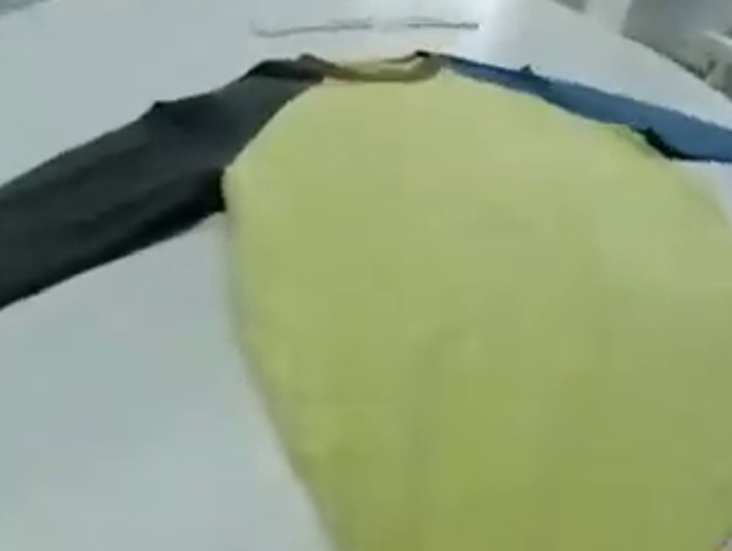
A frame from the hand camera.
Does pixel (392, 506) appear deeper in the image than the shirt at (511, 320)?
no

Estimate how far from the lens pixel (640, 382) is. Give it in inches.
around 7.8 inches

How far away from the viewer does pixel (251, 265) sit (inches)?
around 8.7 inches

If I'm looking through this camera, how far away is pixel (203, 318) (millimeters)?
around 204 millimeters

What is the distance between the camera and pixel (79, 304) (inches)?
around 8.0 inches

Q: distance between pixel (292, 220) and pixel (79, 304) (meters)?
around 0.109 meters

